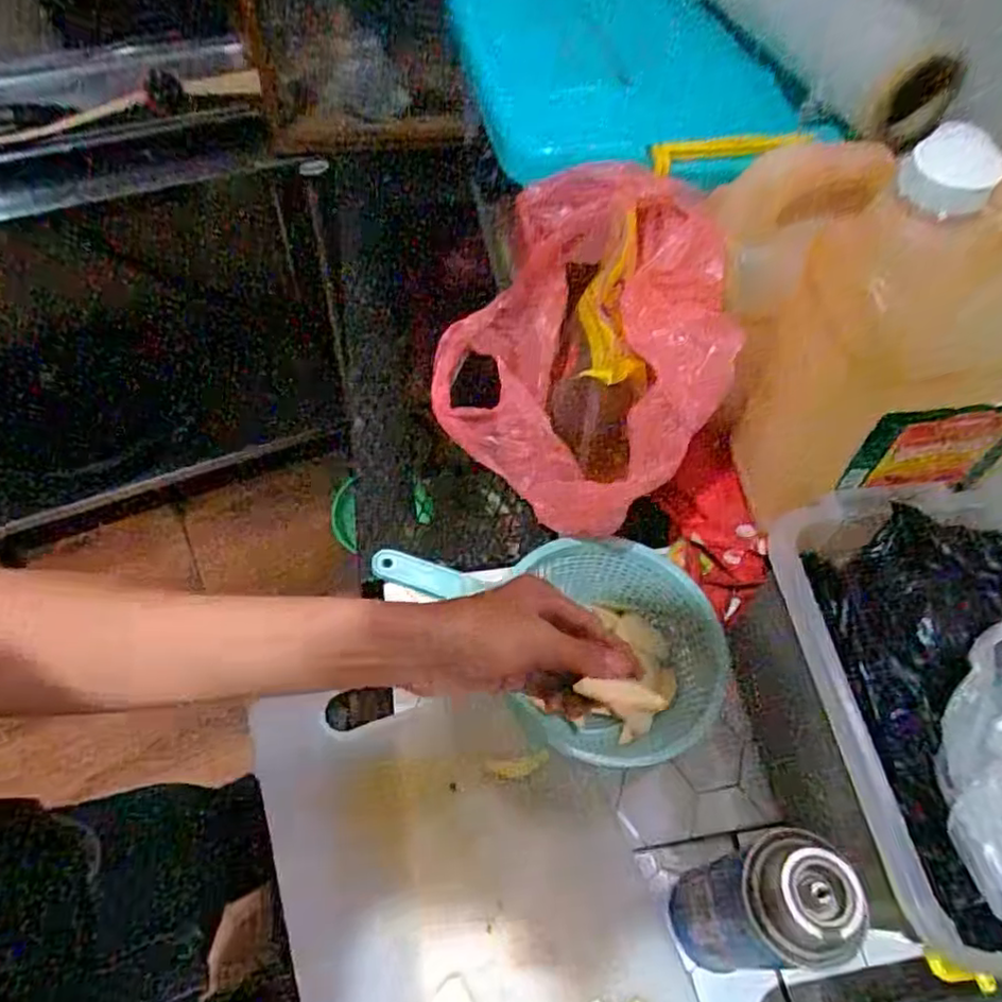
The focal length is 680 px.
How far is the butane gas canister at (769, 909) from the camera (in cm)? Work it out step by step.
Edges: (668, 901), (867, 901)
Real size ~ 12.3 cm
Size in the image = 867 - 668 = 199 px
Distance = focal length * real size / size in the image = 680 * 12.3 / 199 = 42.0 cm
